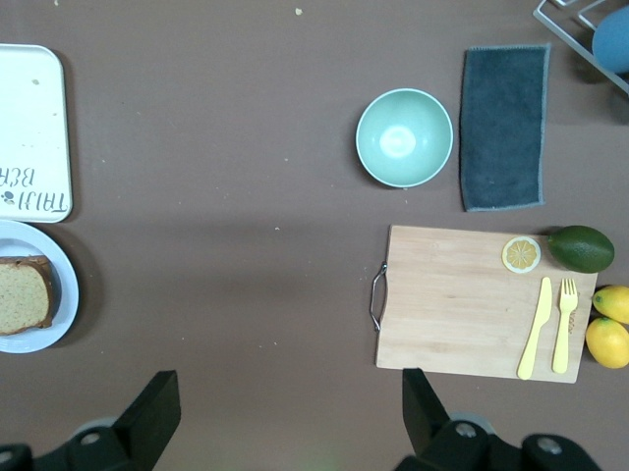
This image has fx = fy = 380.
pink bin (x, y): Can't see any pink bin.
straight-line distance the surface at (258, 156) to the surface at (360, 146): 15.7cm.
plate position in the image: (65, 267)
